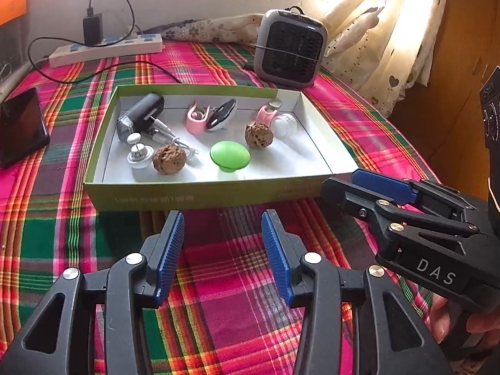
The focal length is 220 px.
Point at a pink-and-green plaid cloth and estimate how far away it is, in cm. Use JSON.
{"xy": [195, 337], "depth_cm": 10.6}
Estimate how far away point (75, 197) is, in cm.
16.1
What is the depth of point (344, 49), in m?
0.501
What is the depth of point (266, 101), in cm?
28.2
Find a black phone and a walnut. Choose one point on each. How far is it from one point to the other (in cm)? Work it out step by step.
Black phone: pixel (33, 135), depth ~ 18.8 cm
Walnut: pixel (169, 159), depth ~ 17.5 cm
Offset in the image plane ~ 18.0 cm
Depth offset = 18.8 - 17.5 = 1.3 cm
Straight-line distance = sqrt(offset in the image plane**2 + depth offset**2) = sqrt(18.0**2 + 1.3**2) = 18.0 cm
